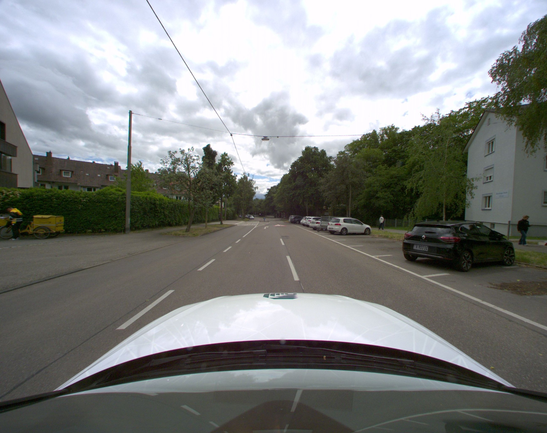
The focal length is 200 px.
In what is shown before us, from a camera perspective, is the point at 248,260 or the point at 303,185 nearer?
the point at 248,260

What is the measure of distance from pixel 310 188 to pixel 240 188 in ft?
93.9

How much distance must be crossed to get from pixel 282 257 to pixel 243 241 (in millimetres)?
5550

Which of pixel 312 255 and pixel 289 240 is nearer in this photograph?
pixel 312 255

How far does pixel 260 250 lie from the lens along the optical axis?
30.4 feet

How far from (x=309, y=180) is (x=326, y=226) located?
18.5m

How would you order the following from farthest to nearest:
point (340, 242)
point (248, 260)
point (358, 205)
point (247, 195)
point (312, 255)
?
point (247, 195)
point (358, 205)
point (340, 242)
point (312, 255)
point (248, 260)

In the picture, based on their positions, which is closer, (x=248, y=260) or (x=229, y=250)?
(x=248, y=260)

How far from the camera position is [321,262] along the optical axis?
662 centimetres

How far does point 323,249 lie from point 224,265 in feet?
15.2

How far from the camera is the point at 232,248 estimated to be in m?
9.81

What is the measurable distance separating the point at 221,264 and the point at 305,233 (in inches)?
471

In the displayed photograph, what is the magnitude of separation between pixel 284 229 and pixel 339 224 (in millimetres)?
7493

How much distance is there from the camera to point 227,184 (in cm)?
2950

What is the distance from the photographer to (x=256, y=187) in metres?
74.2

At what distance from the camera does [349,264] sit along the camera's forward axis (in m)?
6.43

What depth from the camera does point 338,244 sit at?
36.7 feet

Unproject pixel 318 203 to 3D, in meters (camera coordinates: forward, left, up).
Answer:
(40.09, -8.02, 2.29)

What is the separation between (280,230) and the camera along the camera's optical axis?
21.2 m

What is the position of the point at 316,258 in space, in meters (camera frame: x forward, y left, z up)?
(7.30, -1.40, -1.51)

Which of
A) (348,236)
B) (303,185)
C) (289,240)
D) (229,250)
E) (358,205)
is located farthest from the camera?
(303,185)

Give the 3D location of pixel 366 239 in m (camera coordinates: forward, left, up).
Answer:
(14.26, -6.17, -1.64)

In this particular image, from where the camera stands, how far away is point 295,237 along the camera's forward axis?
14.4 m
